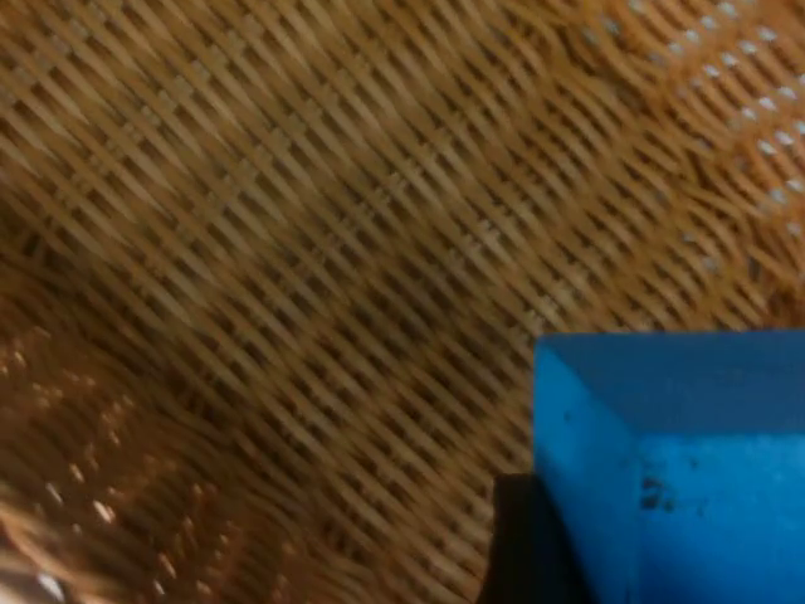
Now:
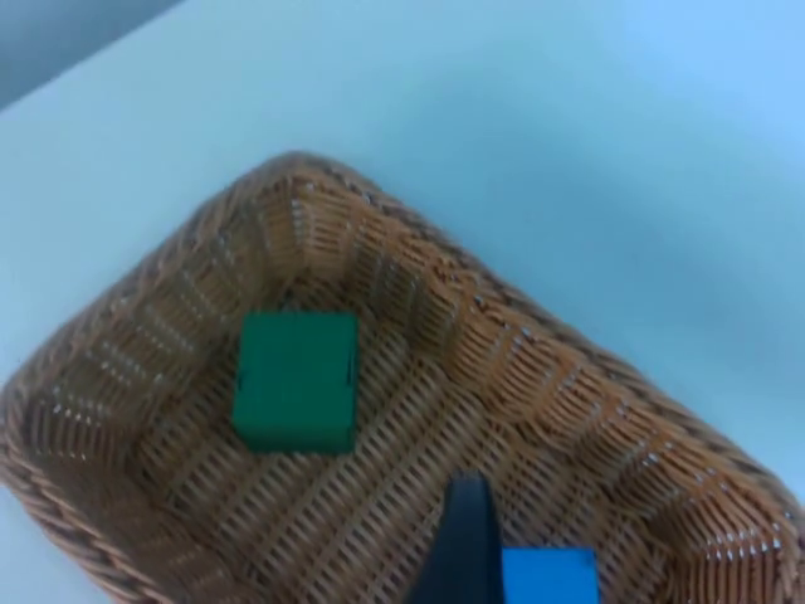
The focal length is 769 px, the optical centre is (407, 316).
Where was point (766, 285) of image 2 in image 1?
out of view
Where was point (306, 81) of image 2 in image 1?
out of view
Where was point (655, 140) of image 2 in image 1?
out of view
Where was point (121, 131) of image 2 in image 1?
out of view
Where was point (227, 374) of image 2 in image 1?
out of view
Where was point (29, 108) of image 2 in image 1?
out of view
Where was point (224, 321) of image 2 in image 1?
out of view
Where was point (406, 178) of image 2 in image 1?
out of view
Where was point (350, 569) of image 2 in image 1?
[232, 264]
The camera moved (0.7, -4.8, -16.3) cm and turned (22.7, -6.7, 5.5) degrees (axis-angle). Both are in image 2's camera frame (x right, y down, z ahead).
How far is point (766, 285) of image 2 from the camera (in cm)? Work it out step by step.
Match in image 1: out of view, so can't triangulate
Estimated depth ≈ 42.1 cm
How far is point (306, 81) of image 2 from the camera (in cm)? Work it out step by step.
Match in image 1: out of view, so can't triangulate
Estimated depth ≈ 46.4 cm
